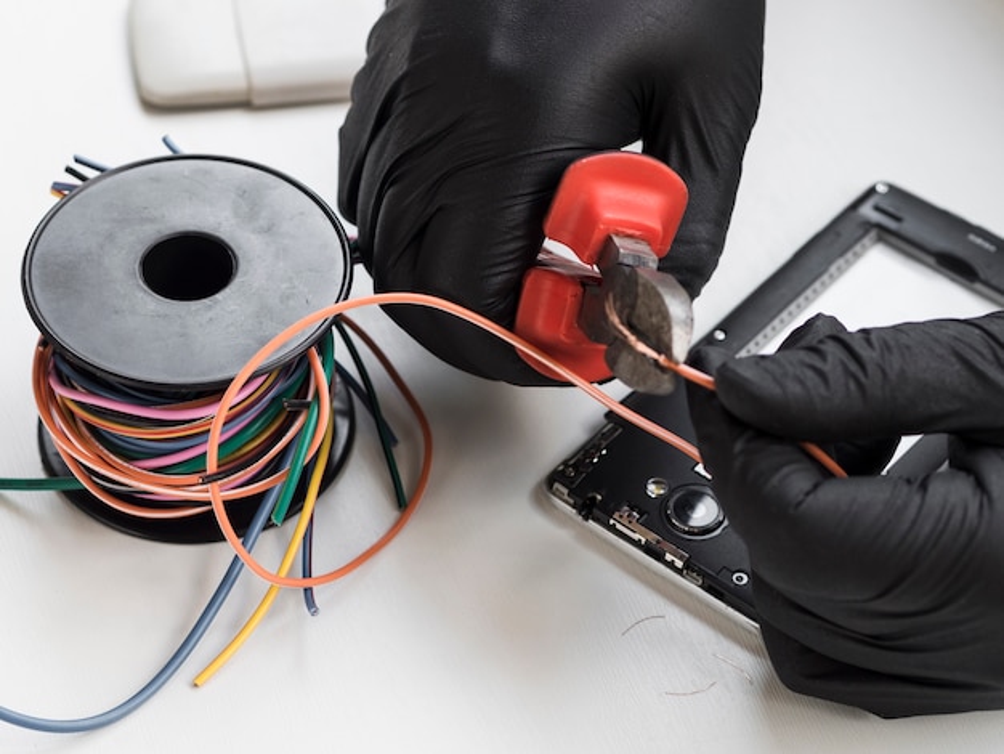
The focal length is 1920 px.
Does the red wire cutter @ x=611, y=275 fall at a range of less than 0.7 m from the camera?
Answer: Yes.
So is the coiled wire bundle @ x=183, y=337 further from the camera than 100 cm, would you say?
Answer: No.
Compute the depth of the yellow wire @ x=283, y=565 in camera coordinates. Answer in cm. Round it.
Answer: 42 cm.
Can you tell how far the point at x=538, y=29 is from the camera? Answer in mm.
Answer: 412 mm.
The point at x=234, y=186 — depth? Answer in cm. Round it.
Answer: 42 cm.
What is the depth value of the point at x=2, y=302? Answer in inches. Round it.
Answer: 18 in.
